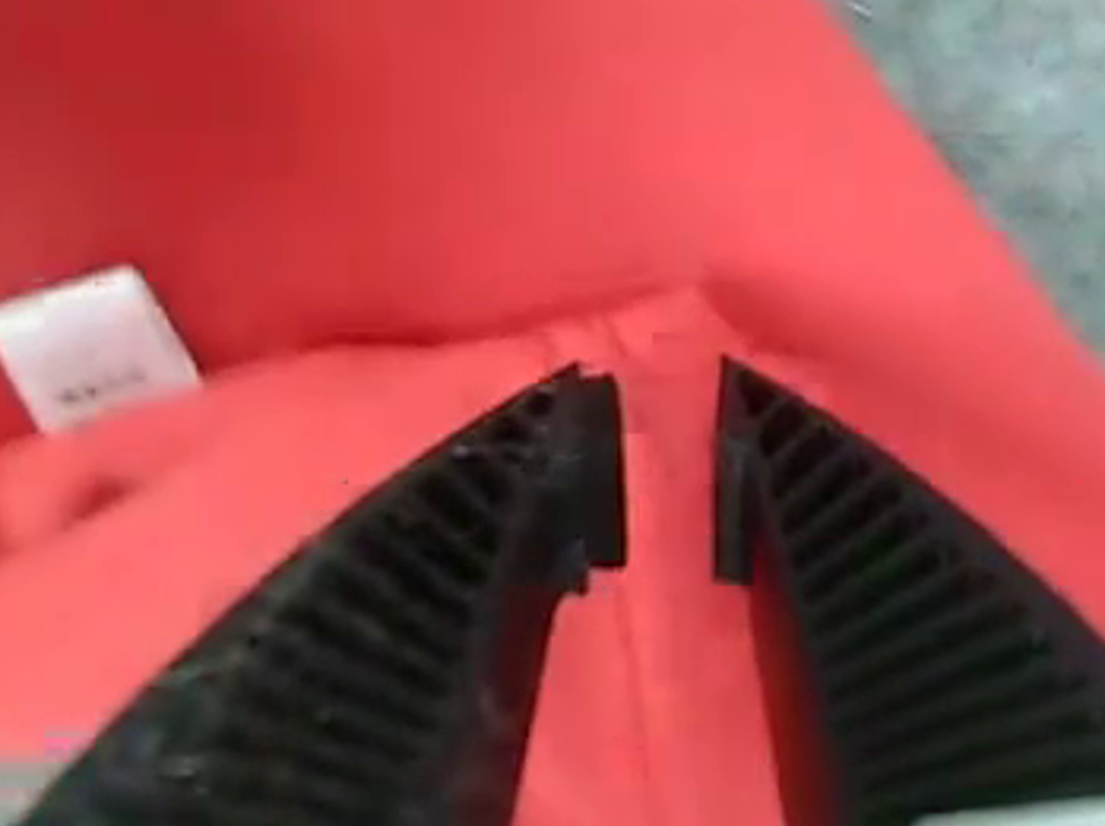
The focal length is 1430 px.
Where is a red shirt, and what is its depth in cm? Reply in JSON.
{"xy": [315, 42], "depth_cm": 14.8}
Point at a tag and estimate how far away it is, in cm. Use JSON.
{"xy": [93, 349], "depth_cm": 15.7}
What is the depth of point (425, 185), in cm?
15.4
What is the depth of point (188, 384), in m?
0.160
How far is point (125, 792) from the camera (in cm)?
8.2
